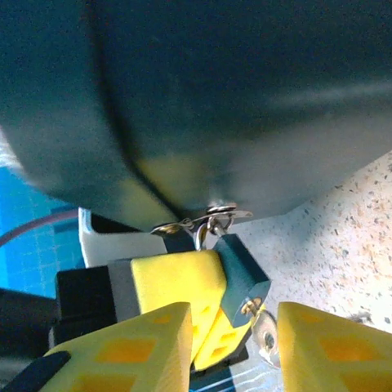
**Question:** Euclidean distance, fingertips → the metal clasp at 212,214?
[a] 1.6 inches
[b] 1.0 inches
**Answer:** [a]

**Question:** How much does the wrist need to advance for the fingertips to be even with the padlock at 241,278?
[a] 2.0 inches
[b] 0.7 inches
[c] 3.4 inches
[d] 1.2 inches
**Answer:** [b]

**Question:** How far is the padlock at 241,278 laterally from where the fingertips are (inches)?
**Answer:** 0.1 inches to the right

